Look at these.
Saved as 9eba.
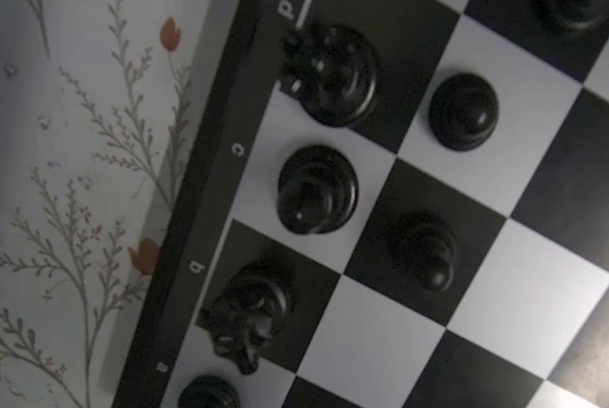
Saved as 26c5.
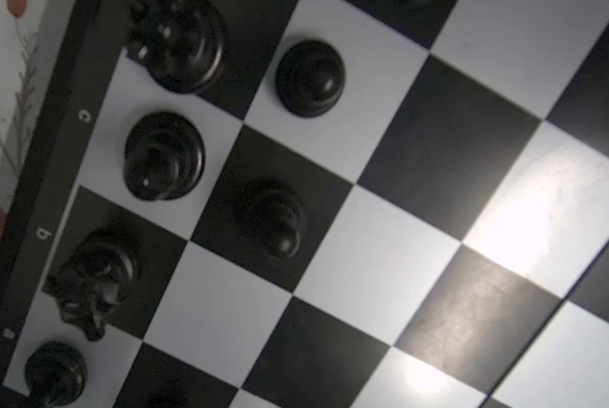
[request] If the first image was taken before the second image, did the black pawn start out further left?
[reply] no
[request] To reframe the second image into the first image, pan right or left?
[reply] left
